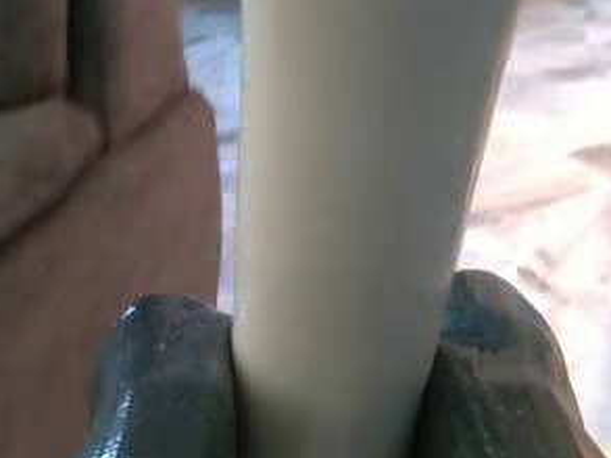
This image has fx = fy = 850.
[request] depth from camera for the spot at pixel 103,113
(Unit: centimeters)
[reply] 96.3
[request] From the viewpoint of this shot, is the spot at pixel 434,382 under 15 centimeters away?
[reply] yes
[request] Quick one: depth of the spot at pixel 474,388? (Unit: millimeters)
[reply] 78
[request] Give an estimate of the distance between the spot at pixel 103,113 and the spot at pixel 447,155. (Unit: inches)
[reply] 36.6
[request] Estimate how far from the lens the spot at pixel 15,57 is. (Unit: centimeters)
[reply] 87.4
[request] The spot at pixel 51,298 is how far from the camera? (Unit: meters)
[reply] 0.867
